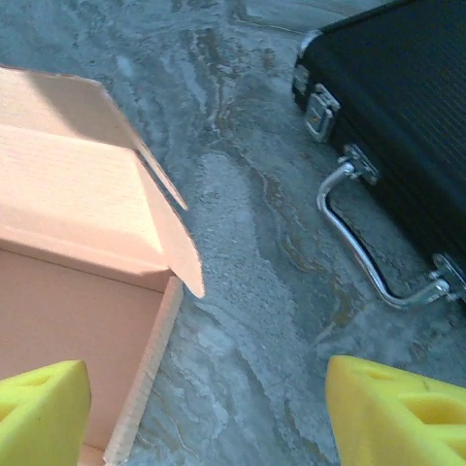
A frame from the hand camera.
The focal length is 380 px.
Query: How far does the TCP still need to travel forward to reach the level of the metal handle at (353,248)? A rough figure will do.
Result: The metal handle at (353,248) is 0.16 m ahead.
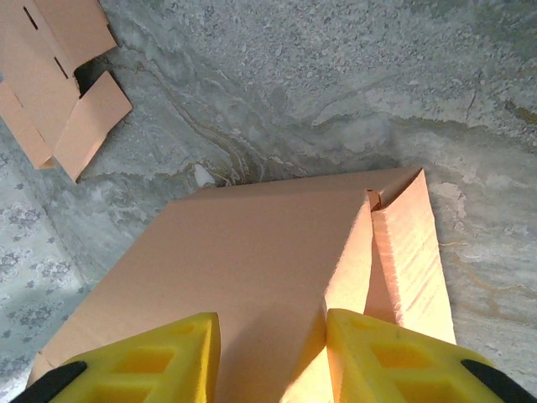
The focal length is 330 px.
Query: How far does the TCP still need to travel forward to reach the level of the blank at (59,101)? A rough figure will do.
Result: The blank at (59,101) is 0.25 m ahead.
